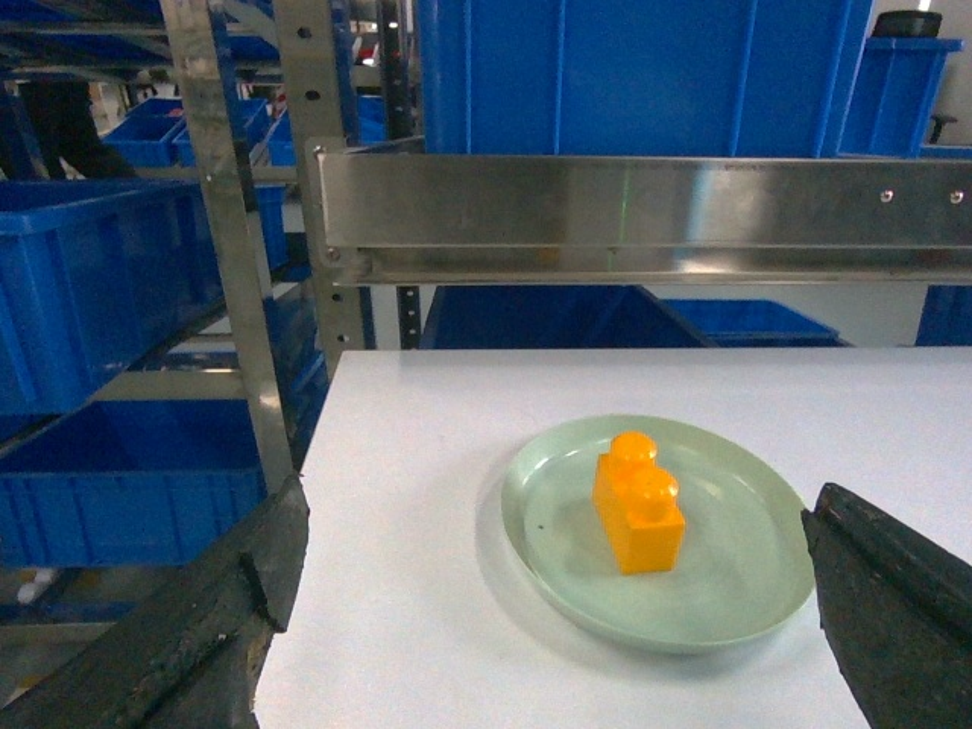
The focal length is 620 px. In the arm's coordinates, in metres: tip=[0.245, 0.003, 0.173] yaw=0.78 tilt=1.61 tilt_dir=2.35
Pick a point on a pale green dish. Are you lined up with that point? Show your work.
Pale green dish: pixel (740, 577)
Going straight down, the gripper lands: below the picture
Gap right in the picture ≈ 0.124 m
Gap up in the picture ≈ 0.165 m
Picture right, in the arm's axes = (cos(yaw), sin(yaw)) = (cos(0.78), sin(0.78)) = (0.711, 0.703)
Picture up, in the arm's axes = (-sin(yaw), cos(yaw)) = (-0.703, 0.711)
Move = gap right × picture right + gap up × picture up = 0.124 × (0.711, 0.703) + 0.165 × (-0.703, 0.711) = (-0.028, 0.204) m
New position = tip + move = (0.245, 0.003) + (-0.028, 0.204) = (0.217, 0.207) m
Distance to move = √((-0.028)² + 0.204²) = 0.206 m
Lined up (within 0.02 m)? 0.206 ≥ 0.02, so no
